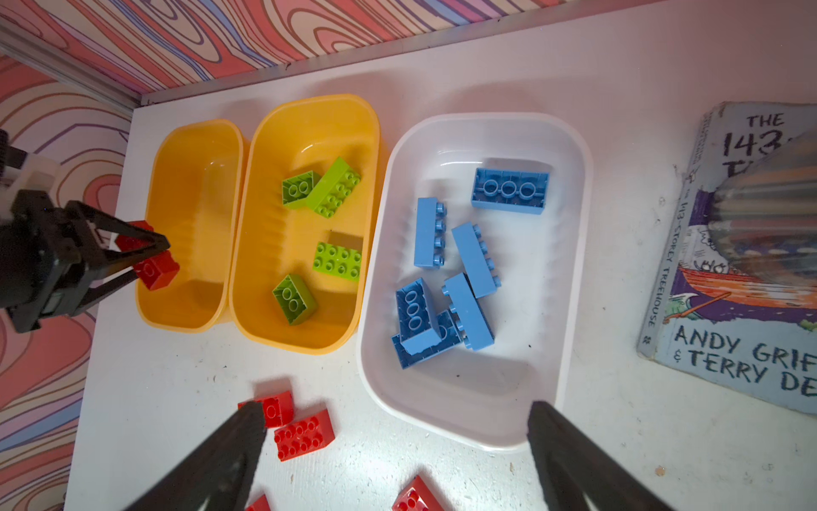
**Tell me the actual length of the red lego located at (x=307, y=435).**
6.7 centimetres

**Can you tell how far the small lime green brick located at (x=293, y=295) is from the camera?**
33.9 centimetres

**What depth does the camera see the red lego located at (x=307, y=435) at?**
31.5 centimetres

